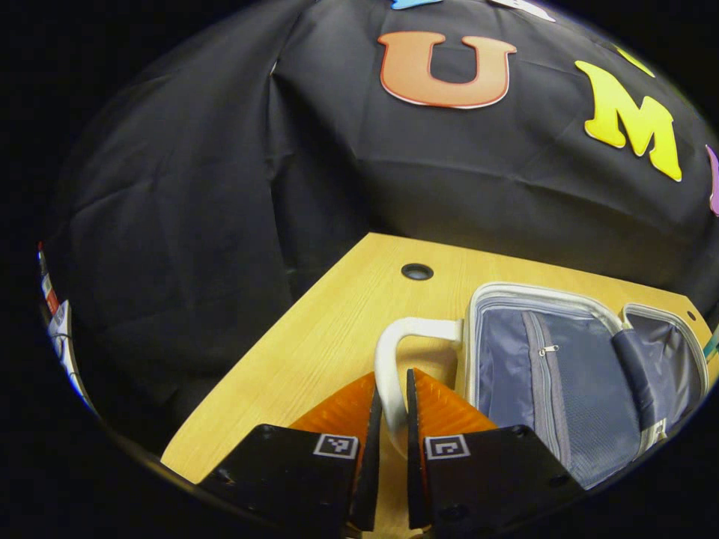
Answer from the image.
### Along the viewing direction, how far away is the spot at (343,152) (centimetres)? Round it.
42 centimetres.

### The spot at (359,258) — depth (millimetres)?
367 millimetres.

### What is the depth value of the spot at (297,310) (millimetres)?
245 millimetres.

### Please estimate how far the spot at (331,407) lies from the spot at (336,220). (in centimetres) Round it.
46 centimetres.

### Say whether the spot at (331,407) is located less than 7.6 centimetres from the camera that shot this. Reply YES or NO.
NO.

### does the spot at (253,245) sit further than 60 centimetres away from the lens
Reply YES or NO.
NO.

